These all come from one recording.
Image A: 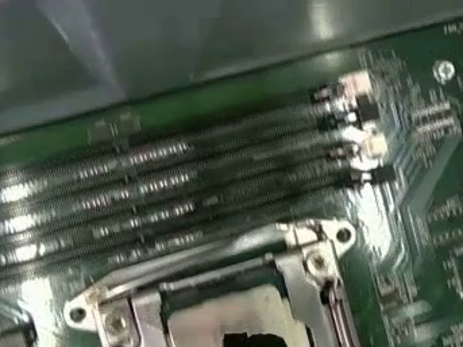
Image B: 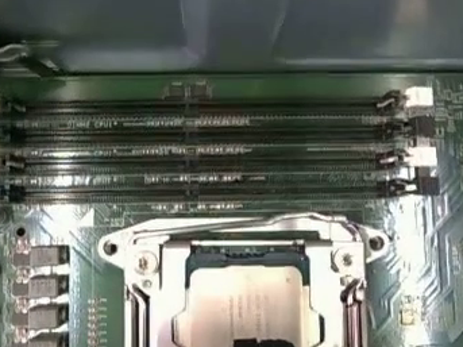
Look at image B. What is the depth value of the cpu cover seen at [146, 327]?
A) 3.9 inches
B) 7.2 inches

B

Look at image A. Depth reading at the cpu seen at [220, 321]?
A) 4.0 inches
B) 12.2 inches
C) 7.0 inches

C

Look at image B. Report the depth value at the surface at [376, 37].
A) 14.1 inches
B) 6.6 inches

B

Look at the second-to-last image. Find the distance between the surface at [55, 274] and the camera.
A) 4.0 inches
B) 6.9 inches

B

